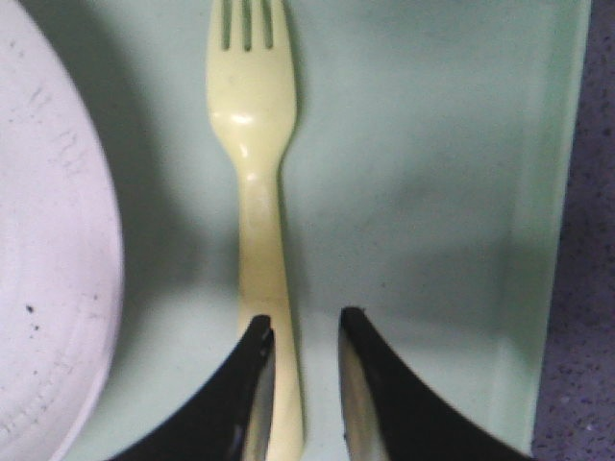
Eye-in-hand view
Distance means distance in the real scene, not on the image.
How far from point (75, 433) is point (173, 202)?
71 mm.
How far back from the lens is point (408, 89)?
148 mm.
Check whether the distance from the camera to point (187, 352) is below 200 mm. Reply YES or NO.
YES.
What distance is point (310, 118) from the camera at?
150 mm.
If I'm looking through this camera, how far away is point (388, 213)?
154 mm.
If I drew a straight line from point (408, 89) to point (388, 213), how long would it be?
39 mm.
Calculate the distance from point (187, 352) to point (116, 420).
34 mm.
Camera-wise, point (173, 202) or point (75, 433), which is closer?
Point (75, 433).
